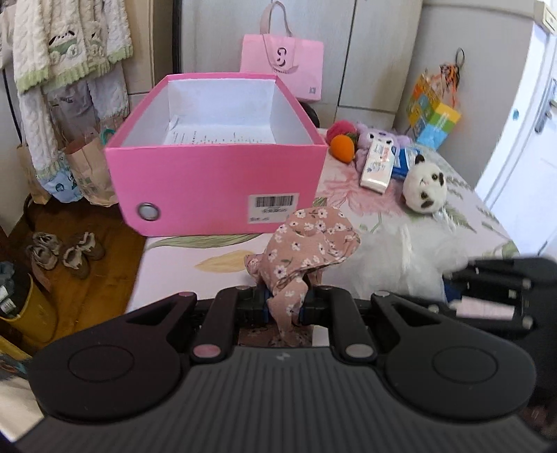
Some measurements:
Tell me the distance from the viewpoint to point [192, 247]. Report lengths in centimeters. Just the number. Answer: 25.6
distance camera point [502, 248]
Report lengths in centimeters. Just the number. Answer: 31.0
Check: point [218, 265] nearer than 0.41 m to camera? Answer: Yes.
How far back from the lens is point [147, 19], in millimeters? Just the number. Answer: 764
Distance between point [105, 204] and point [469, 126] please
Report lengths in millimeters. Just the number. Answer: 1466
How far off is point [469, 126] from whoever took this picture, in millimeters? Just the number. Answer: 700
